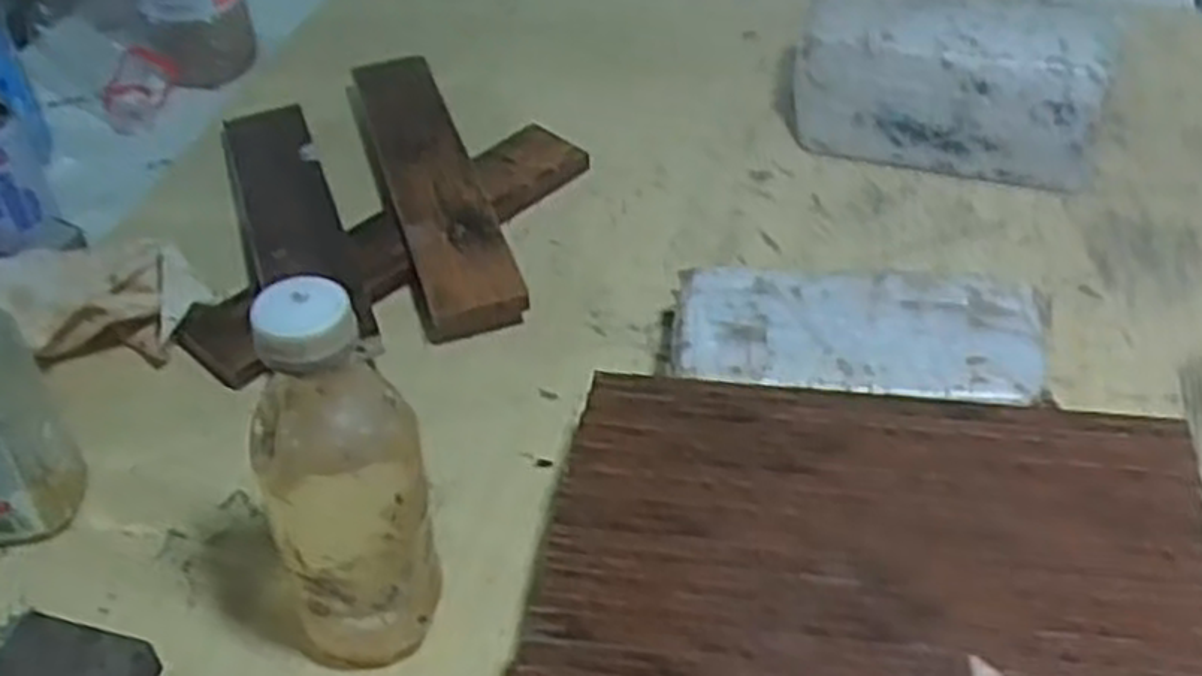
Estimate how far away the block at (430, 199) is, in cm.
82.6
